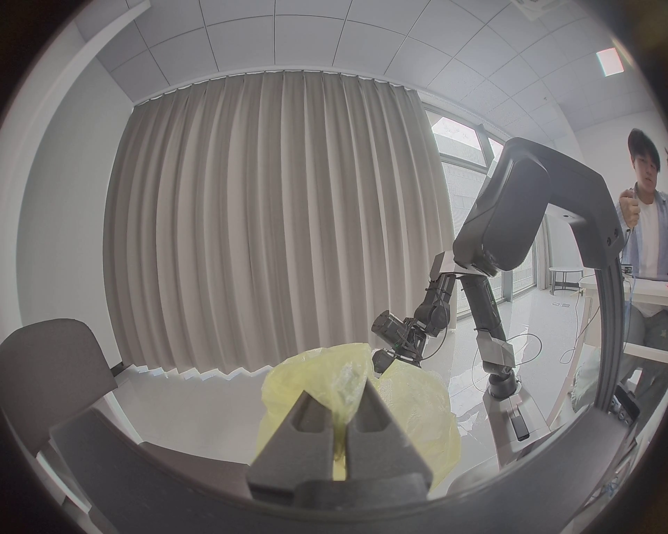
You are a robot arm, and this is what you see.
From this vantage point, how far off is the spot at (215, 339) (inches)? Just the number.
47.9
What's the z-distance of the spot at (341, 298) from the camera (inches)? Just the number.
54.7
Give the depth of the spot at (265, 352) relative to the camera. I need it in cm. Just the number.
135.4
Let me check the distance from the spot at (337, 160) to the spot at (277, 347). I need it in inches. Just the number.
63.3
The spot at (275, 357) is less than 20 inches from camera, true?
no
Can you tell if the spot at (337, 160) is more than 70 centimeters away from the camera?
yes
